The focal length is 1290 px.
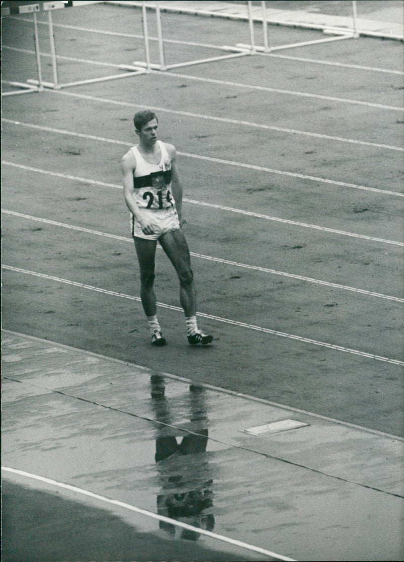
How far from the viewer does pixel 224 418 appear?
9.56 m

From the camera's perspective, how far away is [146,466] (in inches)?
344

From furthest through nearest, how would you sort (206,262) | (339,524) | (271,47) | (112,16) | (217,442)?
(112,16)
(271,47)
(206,262)
(217,442)
(339,524)

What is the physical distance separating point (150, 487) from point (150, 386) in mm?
2001

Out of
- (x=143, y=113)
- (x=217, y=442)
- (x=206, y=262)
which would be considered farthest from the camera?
(x=206, y=262)

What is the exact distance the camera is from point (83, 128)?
20.2 m

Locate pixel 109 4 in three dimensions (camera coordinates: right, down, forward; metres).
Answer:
(-2.31, -6.91, 32.28)

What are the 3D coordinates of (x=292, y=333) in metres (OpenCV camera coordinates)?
(0.80, 0.47, 11.45)

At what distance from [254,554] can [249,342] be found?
13.6 ft

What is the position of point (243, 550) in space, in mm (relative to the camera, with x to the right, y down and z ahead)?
(236, 1532, 7348)

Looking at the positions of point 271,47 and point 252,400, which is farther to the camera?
point 271,47

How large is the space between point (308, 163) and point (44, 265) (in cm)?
499

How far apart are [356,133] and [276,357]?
28.7 feet

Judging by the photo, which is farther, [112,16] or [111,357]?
[112,16]

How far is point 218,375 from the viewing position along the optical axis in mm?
10523

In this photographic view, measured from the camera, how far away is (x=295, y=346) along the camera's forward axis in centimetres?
1116

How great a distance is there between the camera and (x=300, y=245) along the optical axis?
46.3ft

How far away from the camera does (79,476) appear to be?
8.61 metres

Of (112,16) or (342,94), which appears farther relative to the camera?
(112,16)

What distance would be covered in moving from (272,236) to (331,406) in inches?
197

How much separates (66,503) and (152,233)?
11.2ft

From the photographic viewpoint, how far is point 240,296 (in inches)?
495

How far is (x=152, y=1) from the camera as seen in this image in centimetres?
3078
